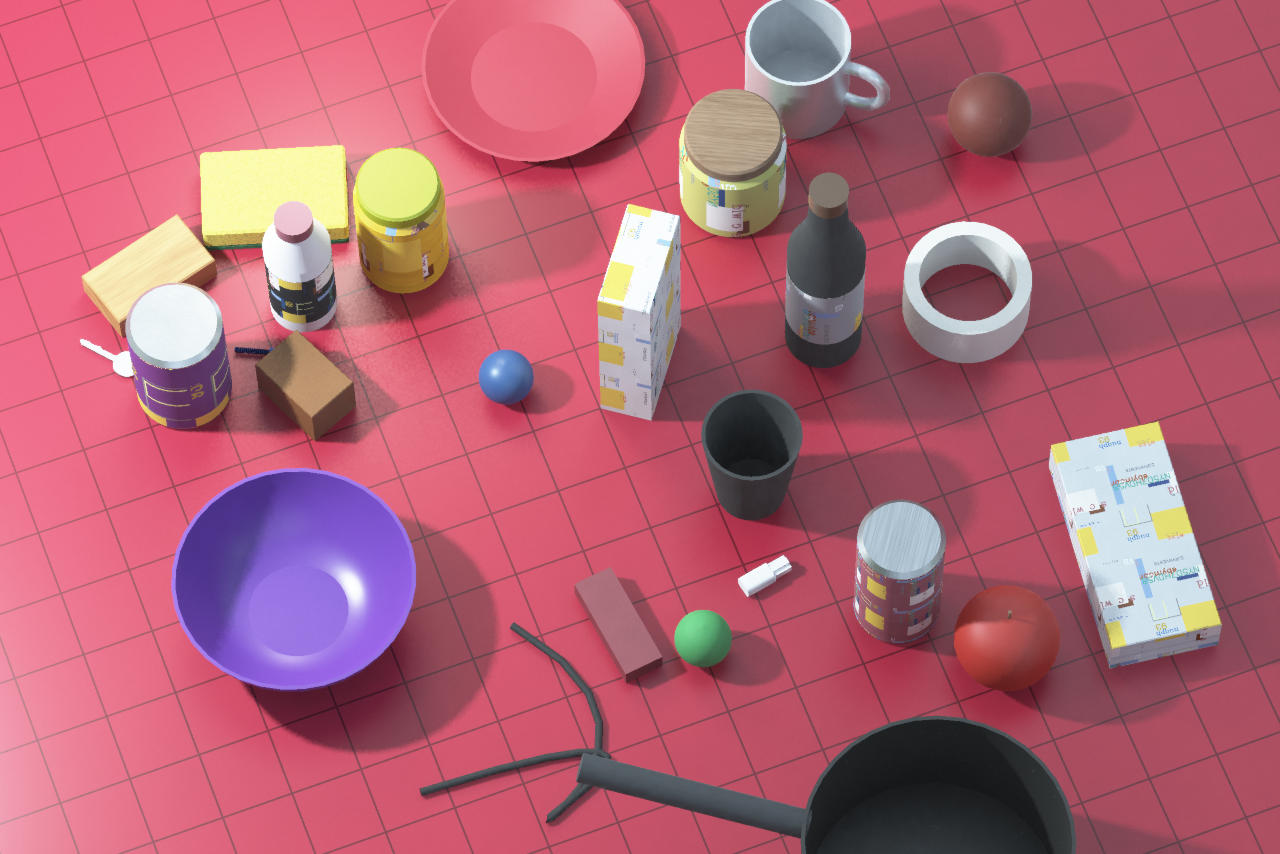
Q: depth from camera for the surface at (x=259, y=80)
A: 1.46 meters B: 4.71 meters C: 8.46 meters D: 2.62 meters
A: B: 4.71 meters
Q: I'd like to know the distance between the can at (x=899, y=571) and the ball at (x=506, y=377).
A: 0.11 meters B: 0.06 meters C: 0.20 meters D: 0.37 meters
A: D: 0.37 meters
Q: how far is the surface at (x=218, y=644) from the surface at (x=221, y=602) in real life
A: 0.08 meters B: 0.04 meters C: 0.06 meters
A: B: 0.04 meters
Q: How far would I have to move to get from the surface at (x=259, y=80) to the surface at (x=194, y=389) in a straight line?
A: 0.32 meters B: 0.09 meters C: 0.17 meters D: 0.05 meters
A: A: 0.32 meters
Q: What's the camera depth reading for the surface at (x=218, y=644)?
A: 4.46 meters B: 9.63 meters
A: A: 4.46 meters
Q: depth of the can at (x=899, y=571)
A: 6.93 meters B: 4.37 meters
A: B: 4.37 meters
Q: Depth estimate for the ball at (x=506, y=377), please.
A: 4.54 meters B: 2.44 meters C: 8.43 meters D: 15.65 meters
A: A: 4.54 meters
